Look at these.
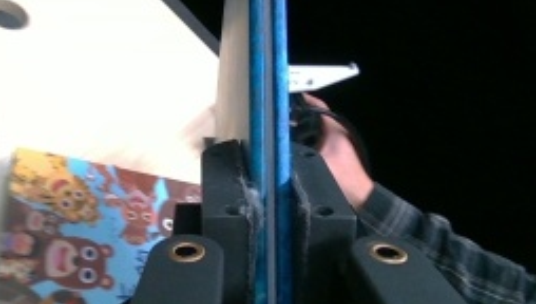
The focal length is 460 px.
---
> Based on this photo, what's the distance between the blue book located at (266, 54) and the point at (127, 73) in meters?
0.481 m
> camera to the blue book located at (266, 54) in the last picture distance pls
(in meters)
0.096 m
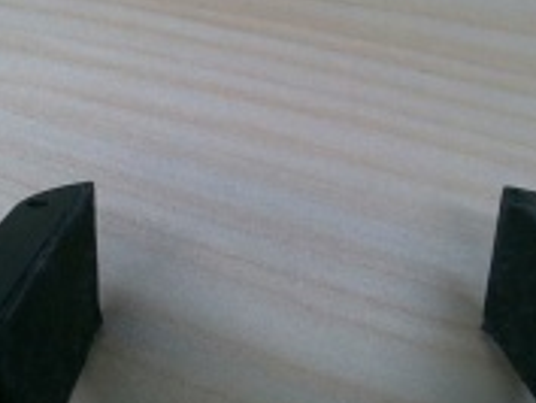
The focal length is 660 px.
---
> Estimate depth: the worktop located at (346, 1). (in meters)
0.142 m
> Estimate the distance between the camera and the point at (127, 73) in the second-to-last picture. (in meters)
0.539 m
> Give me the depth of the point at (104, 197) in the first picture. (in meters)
0.385 m
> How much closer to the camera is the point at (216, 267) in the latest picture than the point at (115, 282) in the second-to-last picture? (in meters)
0.235 m
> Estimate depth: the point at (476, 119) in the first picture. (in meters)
1.266 m
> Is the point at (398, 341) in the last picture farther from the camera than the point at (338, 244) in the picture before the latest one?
Yes
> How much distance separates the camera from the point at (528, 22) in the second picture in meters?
0.142 m
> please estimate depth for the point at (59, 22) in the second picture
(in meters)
0.135 m
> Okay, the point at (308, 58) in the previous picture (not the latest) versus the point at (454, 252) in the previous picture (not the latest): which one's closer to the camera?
The point at (454, 252) in the previous picture (not the latest)
